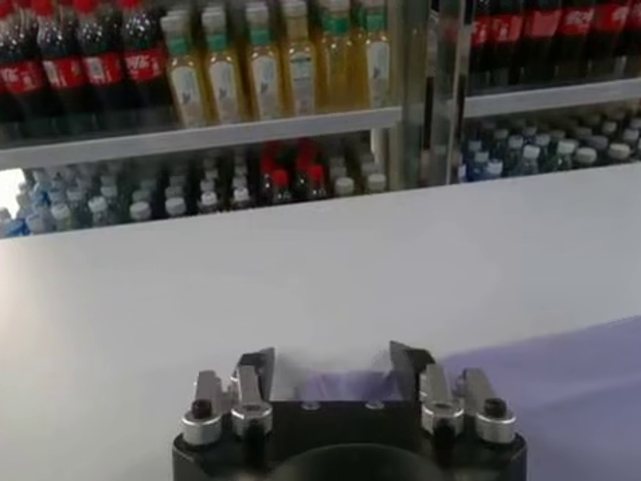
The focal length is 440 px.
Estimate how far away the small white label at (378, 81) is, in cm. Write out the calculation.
Actual size ≈ 11.5 cm
Endpoints: (378, 42), (378, 106)
Size in the image = 106 − 42 = 64 px
Distance = focal length × actual size ÷ size in the image = 440 × 11.5 ÷ 64 = 79.1 cm
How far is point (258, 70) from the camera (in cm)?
81.5
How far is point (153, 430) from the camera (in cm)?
20.3
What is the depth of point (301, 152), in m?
1.021
